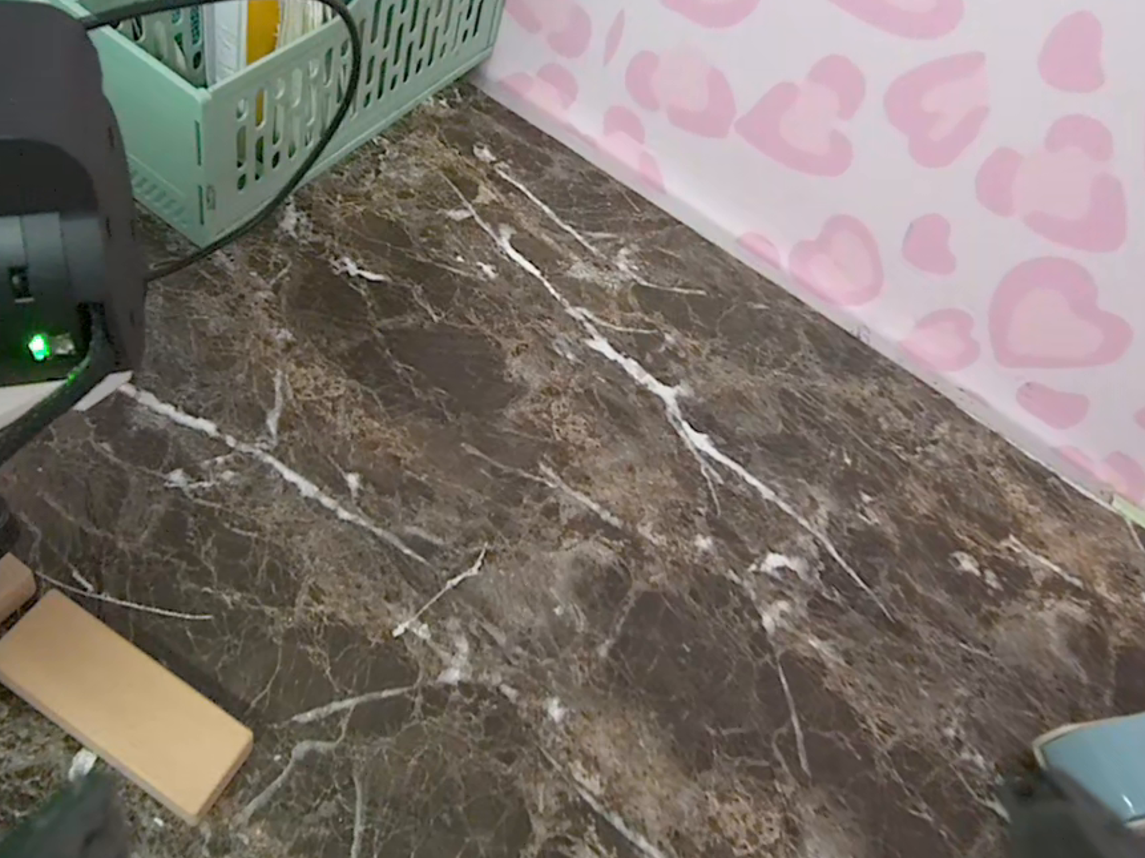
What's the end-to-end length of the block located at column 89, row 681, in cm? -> 9.0 cm.
